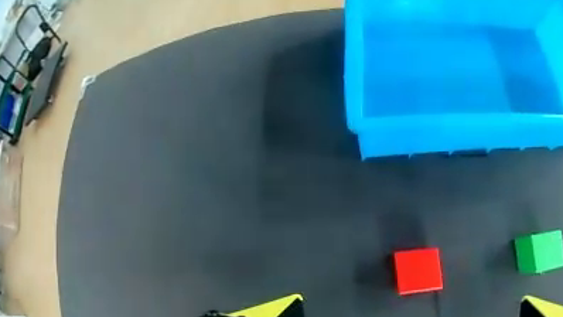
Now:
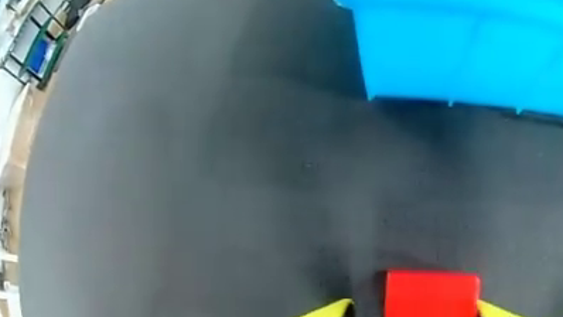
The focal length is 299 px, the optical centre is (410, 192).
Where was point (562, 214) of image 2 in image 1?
[483, 209]
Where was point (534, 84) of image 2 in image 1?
[455, 141]
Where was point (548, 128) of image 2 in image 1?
[470, 159]
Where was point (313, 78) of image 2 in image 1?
[325, 148]
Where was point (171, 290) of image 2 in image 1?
[256, 293]
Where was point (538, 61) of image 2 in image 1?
[454, 133]
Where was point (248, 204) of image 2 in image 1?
[302, 230]
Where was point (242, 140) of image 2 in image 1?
[289, 193]
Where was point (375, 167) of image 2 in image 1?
[373, 199]
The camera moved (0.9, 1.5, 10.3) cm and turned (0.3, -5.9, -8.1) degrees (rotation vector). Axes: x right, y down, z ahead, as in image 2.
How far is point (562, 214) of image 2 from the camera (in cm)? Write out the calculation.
In image 1: (483, 209)
Lens distortion: too large to triangulate
Depth ≈ 12.7 cm
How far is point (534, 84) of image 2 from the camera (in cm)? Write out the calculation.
In image 1: (455, 141)
Lens distortion: too large to triangulate
Depth ≈ 11.1 cm
